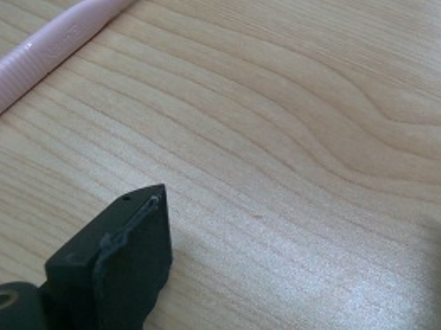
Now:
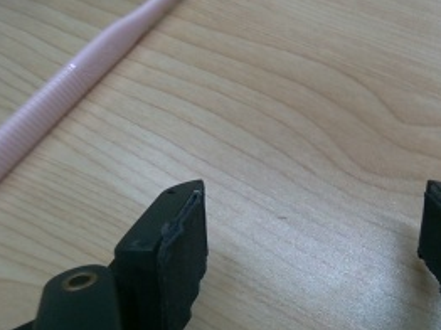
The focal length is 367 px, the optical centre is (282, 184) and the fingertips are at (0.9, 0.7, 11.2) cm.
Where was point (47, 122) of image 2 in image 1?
out of view
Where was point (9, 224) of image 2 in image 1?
out of view
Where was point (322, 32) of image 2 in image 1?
[305, 24]
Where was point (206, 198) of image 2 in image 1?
[172, 196]
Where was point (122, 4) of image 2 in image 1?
out of view
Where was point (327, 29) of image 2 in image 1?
[311, 21]
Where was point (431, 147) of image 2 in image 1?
[418, 145]
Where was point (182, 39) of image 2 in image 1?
[156, 24]
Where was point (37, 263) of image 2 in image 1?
out of view
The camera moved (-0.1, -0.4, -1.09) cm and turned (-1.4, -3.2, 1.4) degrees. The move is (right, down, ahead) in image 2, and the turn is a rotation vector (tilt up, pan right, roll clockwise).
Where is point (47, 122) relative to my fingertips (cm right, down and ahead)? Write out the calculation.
Match in image 1: out of view, so can't triangulate
Depth by eye: about 14.5 cm
Right of the camera = (x - centre x) * depth / focal length = (47 - 282) * 14.5 / 367 = -9.3 cm
Down from the camera = (y - centre y) * depth / focal length = (122 - 184) * 14.5 / 367 = -2.4 cm
From the fingertips = (right, down, depth) - fingertips = (-9.3, -2.4, 14.5) - (0.9, 0.7, 11.2) = (-10.2, -3.1, 3.3) cm
If I closed now, would that point be between the fingertips? no
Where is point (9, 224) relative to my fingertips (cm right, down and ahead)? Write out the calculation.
Match in image 1: out of view, so can't triangulate
Depth by eye: about 12.7 cm
Right of the camera = (x - centre x) * depth / focal length = (9 - 282) * 12.7 / 367 = -9.4 cm
Down from the camera = (y - centre y) * depth / focal length = (224 - 184) * 12.7 / 367 = 1.4 cm
From the fingertips = (right, down, depth) - fingertips = (-9.4, 1.4, 12.7) - (0.9, 0.7, 11.2) = (-10.3, 0.7, 1.5) cm
If I closed now, would that point be between the fingertips? no
